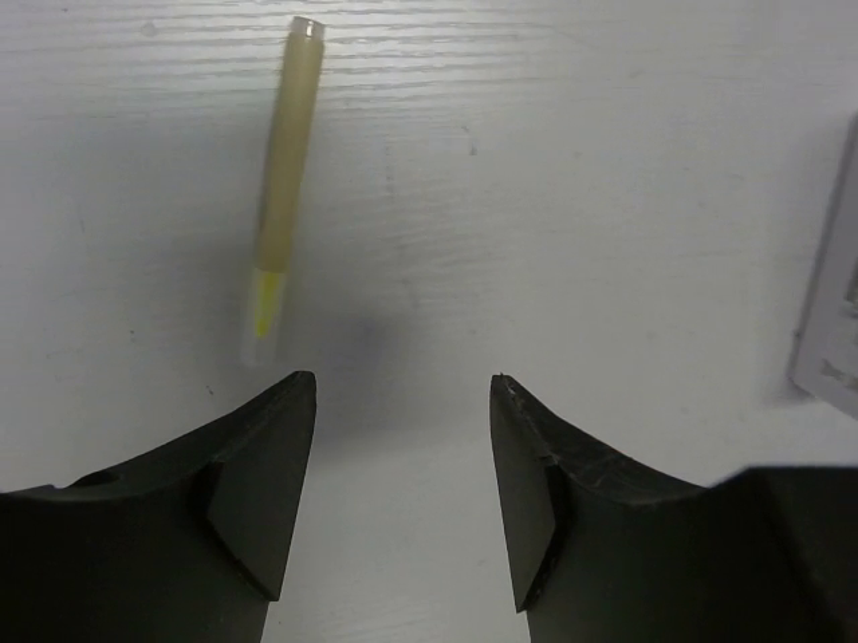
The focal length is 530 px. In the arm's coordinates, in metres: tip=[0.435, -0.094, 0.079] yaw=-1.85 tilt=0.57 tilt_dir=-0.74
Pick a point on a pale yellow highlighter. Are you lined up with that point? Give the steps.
Pale yellow highlighter: at (304, 40)
Where the gripper would land: (360, 307)
Error right in the picture ≈ -0.015 m
Error up in the picture ≈ 0.095 m
Picture right, in the arm's axes = (cos(yaw), sin(yaw)) = (cos(-1.85), sin(-1.85)) = (-0.276, -0.961)
Picture up, in the arm's axes = (-sin(yaw), cos(yaw)) = (0.961, -0.276)
Move = error right · picture right + error up · picture up = -0.015 · (-0.276, -0.961) + 0.095 · (0.961, -0.276) = (0.095, -0.012) m
New position = tip + move = (0.435, -0.094) + (0.095, -0.012) = (0.530, -0.106) m
Distance to move = √(0.095² + (-0.012)²) = 0.096 m
Lined up (within 0.02 m)? 0.096 ≥ 0.02, so no
